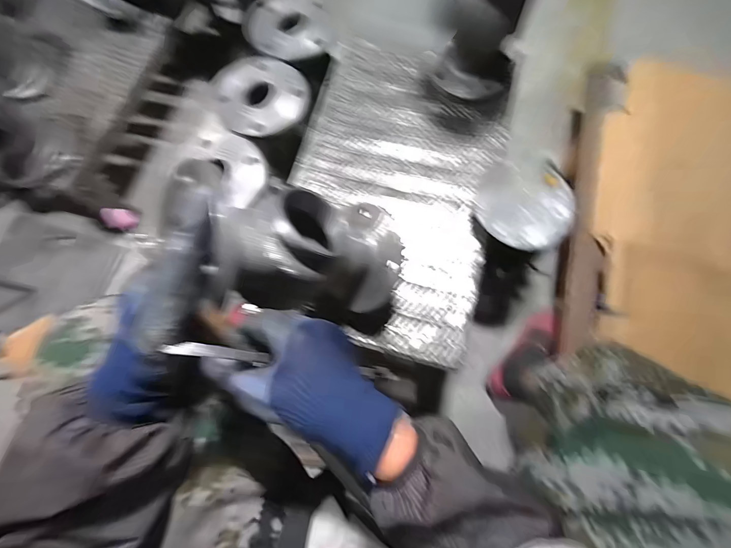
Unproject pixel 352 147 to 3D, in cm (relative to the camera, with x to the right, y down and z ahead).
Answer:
(-2.8, -26.1, 65.2)

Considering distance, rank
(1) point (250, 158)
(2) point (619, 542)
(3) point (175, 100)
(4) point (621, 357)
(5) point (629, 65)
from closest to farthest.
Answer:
(2) point (619, 542), (4) point (621, 357), (1) point (250, 158), (5) point (629, 65), (3) point (175, 100)

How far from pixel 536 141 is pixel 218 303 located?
1058 millimetres

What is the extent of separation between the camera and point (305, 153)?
0.65 meters

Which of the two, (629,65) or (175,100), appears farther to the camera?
(175,100)

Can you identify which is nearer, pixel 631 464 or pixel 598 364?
pixel 631 464

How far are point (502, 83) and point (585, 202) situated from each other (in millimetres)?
295

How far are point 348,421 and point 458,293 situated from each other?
38.3cm

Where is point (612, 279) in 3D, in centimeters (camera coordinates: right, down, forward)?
(48.3, 1.1, 62.0)

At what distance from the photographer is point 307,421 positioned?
23.1cm

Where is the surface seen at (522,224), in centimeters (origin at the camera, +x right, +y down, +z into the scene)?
(26.6, -8.3, 53.6)

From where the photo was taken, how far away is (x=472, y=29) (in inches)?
25.23

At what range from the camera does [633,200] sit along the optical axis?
2.033 ft

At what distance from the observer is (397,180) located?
0.62 m

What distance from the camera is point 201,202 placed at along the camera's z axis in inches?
10.42

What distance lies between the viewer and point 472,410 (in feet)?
2.29

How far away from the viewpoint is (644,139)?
64.4cm

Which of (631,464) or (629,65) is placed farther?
(629,65)

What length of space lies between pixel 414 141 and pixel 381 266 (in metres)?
0.32

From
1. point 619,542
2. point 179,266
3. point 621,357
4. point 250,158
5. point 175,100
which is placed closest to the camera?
point 179,266

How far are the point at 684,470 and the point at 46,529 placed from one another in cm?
48.3

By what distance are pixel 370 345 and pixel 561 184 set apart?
0.43 metres

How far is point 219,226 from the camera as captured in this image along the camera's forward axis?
26.7 cm
